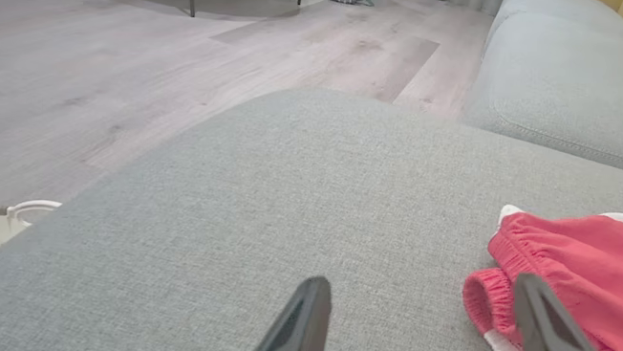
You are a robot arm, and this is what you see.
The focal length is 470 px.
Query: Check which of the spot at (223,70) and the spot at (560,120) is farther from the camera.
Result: The spot at (223,70)
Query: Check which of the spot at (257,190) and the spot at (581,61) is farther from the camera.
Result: The spot at (581,61)
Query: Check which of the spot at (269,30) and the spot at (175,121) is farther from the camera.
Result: The spot at (269,30)
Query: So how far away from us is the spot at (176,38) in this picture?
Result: Around 1.83 m
